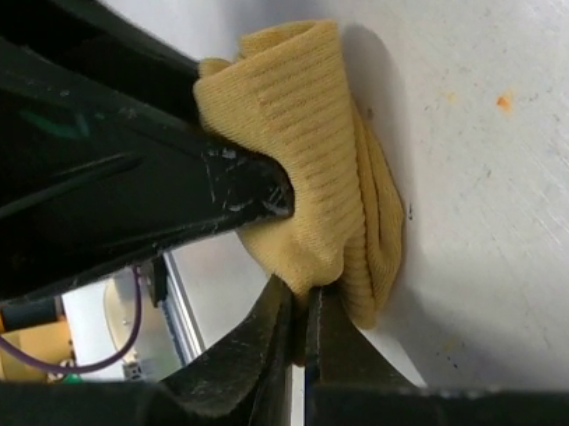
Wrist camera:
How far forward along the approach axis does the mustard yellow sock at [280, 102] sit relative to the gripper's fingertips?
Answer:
Still 1.0 cm.
